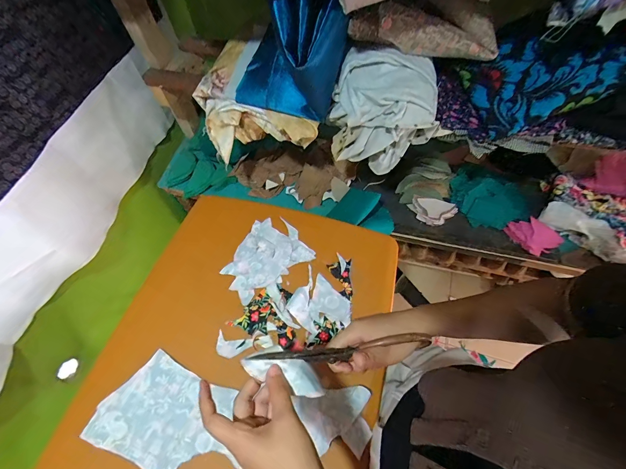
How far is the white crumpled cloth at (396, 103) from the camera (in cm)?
57.1
